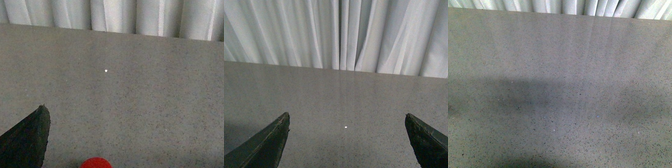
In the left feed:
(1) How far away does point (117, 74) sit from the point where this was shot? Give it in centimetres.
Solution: 55.5 centimetres
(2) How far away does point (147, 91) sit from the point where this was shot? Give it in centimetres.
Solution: 50.4 centimetres
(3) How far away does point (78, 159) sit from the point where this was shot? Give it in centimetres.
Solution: 37.6 centimetres
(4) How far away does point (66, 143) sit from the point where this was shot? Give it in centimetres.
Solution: 40.2 centimetres
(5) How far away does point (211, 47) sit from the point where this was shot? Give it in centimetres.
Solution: 65.8 centimetres
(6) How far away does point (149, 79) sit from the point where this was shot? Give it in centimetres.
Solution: 53.8 centimetres
